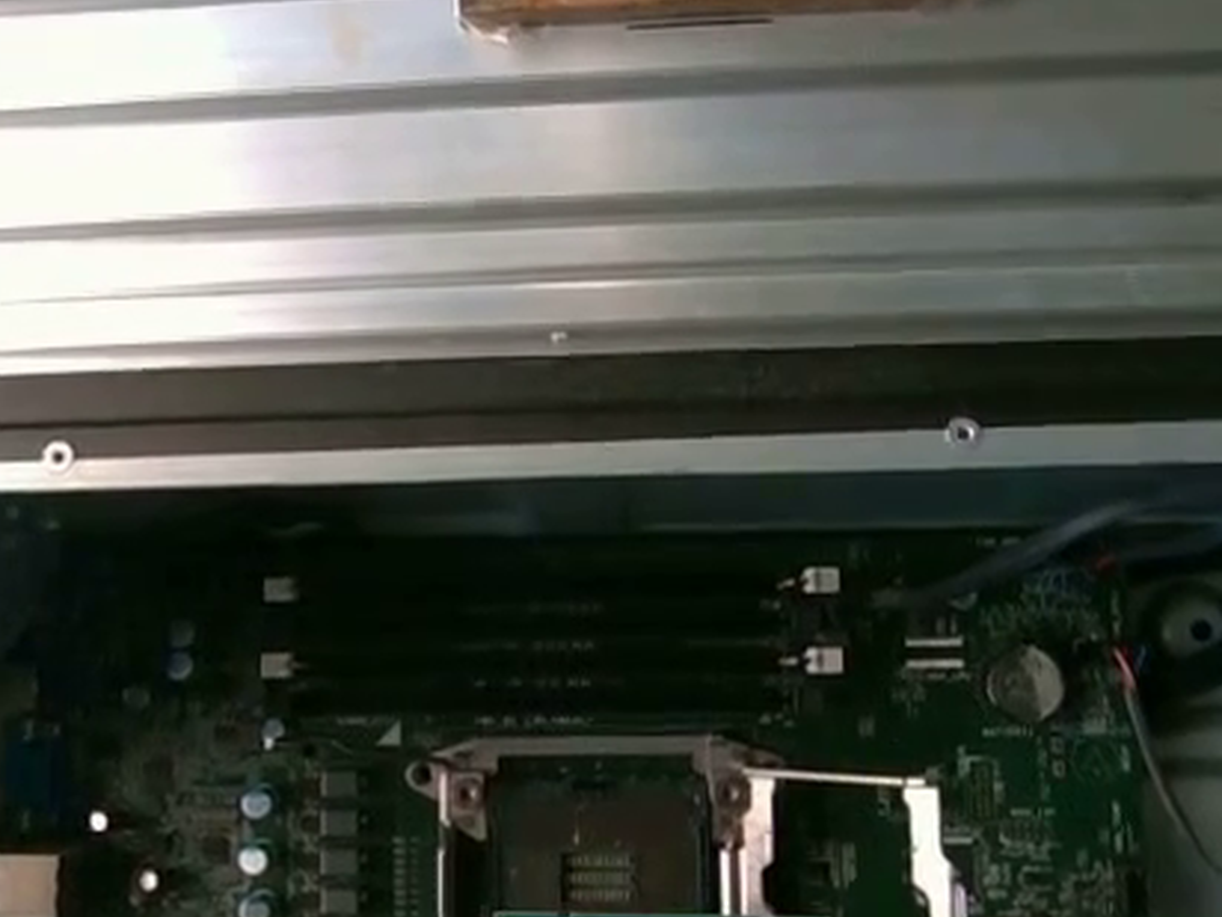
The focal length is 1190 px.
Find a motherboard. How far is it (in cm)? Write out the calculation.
Location: (301, 755)
Edges: (60, 875), (1143, 880)
Size in pixels = √((1143 − 60)² + (880 − 875)²) = 1083 px
Real size ≈ 28.0 cm
Depth = focal length × real size ÷ size in pixels = 1190 × 28.0 ÷ 1083 = 30.8 cm
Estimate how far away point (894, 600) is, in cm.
31.5
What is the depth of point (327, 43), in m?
0.37
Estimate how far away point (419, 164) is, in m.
0.36
